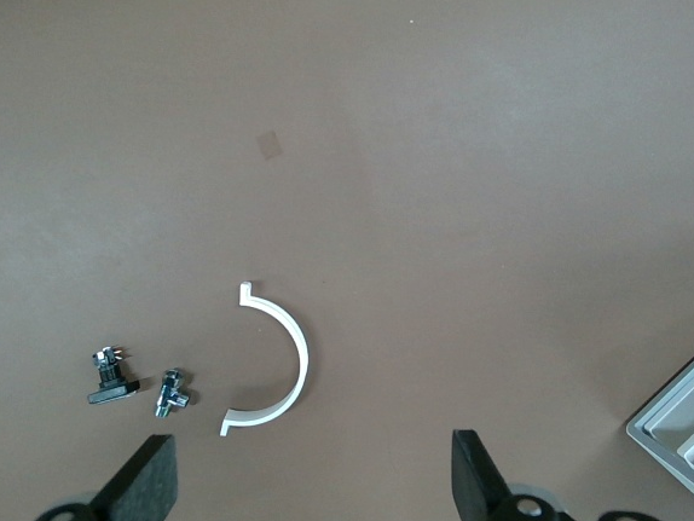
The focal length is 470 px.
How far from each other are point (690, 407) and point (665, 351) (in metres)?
0.069

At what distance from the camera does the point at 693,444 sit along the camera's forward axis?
0.495m

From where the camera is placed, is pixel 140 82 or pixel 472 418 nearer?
pixel 140 82

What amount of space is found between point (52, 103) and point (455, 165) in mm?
483

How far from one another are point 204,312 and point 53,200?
228 mm

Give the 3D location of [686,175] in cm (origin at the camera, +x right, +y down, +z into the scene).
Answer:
(40.0, -10.0, 54.9)

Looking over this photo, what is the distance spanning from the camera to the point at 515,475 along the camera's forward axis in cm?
59.5

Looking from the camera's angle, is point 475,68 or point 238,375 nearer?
point 475,68

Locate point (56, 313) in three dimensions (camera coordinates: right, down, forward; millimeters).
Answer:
(-365, 67, 582)

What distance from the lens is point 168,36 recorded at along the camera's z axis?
21.35 inches

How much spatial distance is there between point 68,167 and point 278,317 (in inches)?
12.27

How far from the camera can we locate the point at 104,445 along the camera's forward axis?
23.65 inches

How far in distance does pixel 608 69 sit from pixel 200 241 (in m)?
0.520

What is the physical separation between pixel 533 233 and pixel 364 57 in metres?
0.288

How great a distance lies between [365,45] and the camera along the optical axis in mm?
540

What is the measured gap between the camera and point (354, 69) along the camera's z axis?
54.3 cm

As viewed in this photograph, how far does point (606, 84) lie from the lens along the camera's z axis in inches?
21.27

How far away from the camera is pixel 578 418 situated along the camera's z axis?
0.586m

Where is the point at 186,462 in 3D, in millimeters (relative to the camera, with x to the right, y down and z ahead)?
(-208, 262, 601)

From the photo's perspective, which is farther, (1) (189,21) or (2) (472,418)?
(2) (472,418)

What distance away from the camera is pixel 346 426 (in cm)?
59.2
